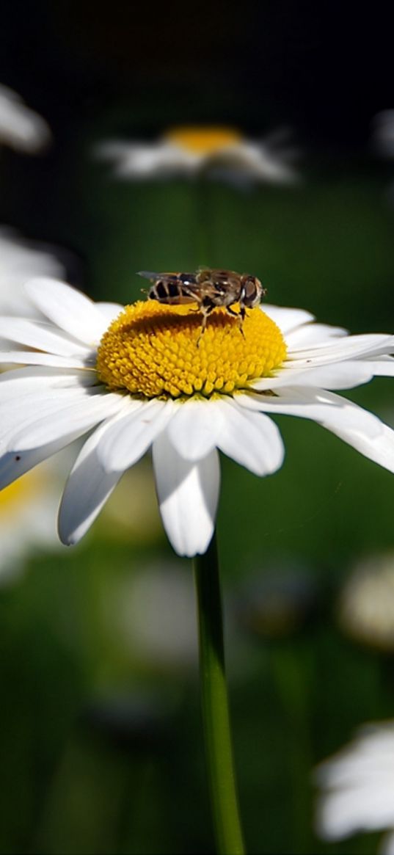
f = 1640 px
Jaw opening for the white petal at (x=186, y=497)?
5 millimetres

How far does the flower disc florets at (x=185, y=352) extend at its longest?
18 millimetres

